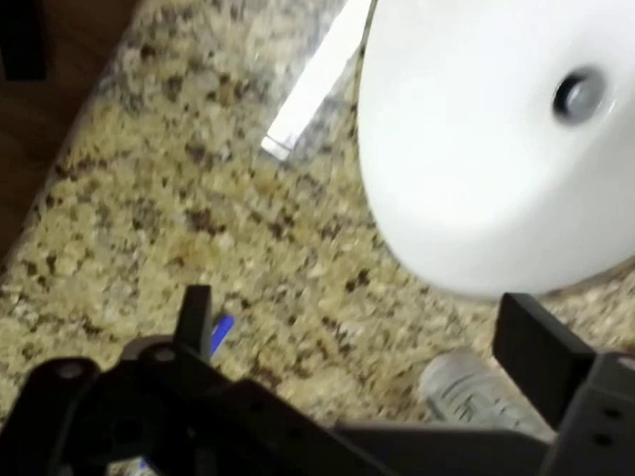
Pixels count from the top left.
Is pixel (547, 50) more remote from the camera than pixel (214, 90)?
Yes
From the camera's point of view, how much farther is pixel (503, 189) than pixel (326, 132)?
2.7 inches
please estimate depth for pixel (314, 159)
13.0 inches
Tell me how far it is between pixel (258, 207) and pixel (87, 311).
5.0 inches
Pixel (87, 311) closer than 31 inches to the lens?
Yes
Need depth of pixel (258, 207) from the camera.
13.0 inches
